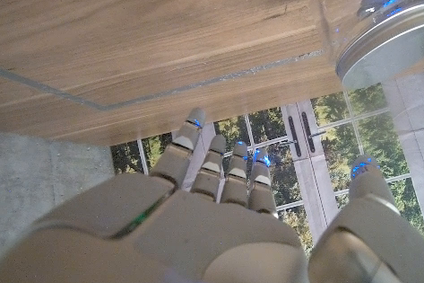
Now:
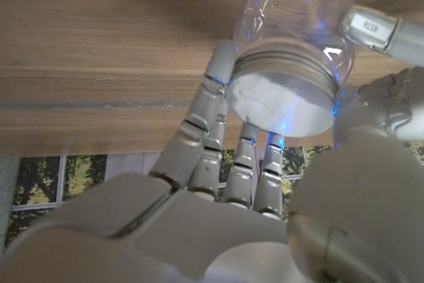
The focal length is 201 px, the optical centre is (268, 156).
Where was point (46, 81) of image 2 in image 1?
[132, 82]
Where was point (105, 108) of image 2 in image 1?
[173, 93]
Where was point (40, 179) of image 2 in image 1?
[129, 160]
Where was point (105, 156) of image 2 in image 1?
[170, 134]
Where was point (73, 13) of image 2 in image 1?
[155, 21]
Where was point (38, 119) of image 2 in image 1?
[125, 114]
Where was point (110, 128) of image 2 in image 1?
[176, 110]
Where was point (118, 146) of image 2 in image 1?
[178, 124]
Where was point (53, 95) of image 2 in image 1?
[136, 92]
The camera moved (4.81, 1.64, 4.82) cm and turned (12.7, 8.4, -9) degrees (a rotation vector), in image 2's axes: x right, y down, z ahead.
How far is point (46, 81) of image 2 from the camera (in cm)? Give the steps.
In image 1: (132, 82)
Lens distortion: small, but non-square pixels can throw off triangulation
Depth ≈ 29.2 cm
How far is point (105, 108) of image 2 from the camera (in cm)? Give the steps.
In image 1: (173, 93)
Lens distortion: small, but non-square pixels can throw off triangulation
Depth ≈ 36.7 cm
